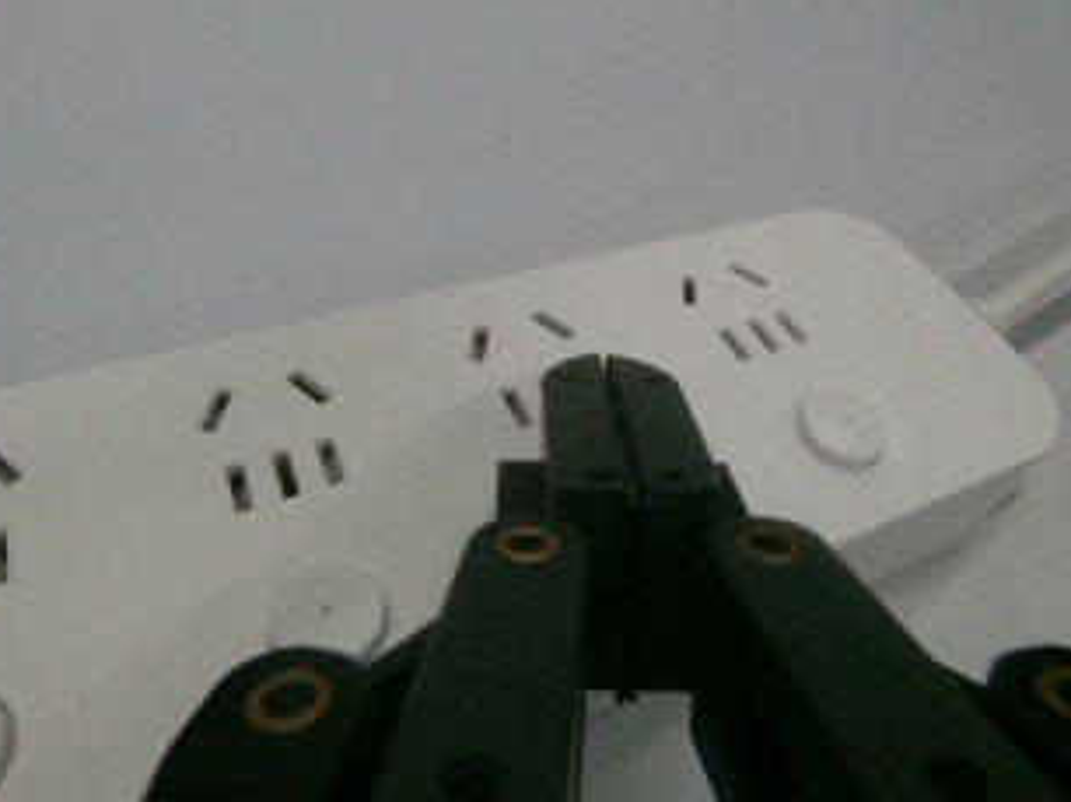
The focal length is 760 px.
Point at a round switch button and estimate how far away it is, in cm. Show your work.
Location: (841, 429)
Edge pixels: (799, 408), (883, 450)
Span in pixels = sqrt((883 - 799)^2 + (450 - 408)^2) = 94 px
True span ≈ 1.5 cm
Distance from the camera = focal length * true span / span in pixels = 760 * 1.5 / 94 = 12.1 cm
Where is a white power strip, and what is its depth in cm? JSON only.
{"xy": [47, 530], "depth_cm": 9.7}
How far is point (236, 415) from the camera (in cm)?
11.3
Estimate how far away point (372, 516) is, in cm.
10.5
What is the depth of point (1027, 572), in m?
0.147
